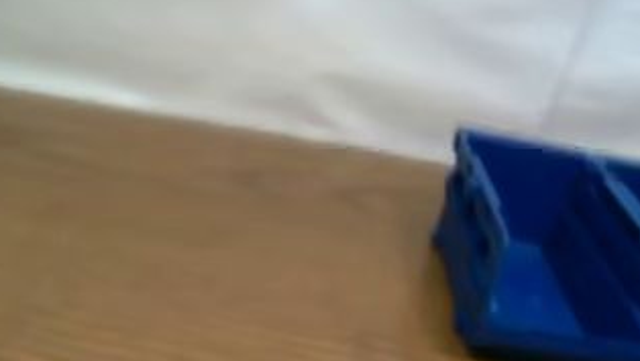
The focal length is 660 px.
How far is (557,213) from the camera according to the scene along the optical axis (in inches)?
19.32

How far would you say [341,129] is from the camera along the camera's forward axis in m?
0.60

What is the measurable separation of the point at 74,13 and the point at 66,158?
0.465ft

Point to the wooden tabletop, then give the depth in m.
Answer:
(37,296), 0.356 m

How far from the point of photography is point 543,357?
1.248 ft

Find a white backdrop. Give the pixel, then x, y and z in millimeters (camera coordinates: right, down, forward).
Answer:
(239,11), at (-68, -139, 565)

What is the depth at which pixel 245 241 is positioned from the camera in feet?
1.47

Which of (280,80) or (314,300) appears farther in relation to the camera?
(280,80)

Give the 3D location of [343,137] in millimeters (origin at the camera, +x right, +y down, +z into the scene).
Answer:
(20, -37, 610)

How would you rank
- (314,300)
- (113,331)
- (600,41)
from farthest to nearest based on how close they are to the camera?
(600,41) → (314,300) → (113,331)

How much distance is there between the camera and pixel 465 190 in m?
0.42

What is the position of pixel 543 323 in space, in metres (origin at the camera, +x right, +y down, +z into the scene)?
(0.141, 0.091, 0.425)

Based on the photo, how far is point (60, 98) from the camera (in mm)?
596

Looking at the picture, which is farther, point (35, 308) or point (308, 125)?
point (308, 125)

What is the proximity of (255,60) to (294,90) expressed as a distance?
0.140ft

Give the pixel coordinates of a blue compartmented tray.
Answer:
[549, 329]

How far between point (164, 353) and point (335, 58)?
1.065 ft

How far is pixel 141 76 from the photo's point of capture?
1.934ft

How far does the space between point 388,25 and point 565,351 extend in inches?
12.12

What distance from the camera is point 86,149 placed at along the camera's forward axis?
0.52 metres
